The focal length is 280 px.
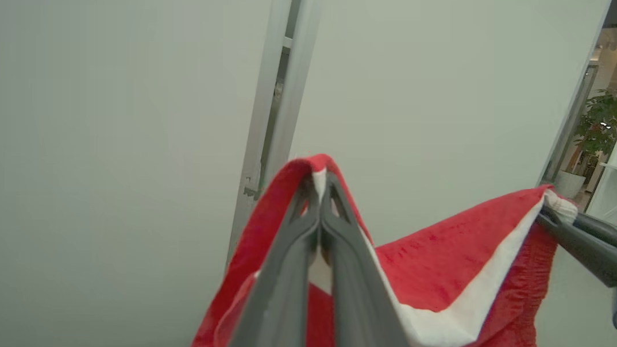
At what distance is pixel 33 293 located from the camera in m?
0.430

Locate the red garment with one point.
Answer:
[447, 261]

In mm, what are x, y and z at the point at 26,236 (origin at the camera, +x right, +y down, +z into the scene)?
(-422, 96, 402)

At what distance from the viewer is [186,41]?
0.404 meters

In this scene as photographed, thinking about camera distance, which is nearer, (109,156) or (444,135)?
(109,156)

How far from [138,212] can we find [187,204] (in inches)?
3.00

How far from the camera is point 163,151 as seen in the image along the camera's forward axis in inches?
17.31

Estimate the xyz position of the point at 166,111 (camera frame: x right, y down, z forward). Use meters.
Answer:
(-0.217, -0.095, 0.423)

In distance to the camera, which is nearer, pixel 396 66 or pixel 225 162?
pixel 225 162

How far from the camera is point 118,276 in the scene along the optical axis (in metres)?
0.476

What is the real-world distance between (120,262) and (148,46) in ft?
1.165

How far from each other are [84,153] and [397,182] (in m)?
0.594

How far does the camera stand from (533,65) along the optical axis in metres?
0.707

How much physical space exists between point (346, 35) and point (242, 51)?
0.627 ft

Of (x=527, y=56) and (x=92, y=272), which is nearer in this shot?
(x=92, y=272)

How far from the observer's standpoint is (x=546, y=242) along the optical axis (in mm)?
209

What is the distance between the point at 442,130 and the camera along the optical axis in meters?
0.654

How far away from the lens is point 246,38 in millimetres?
435
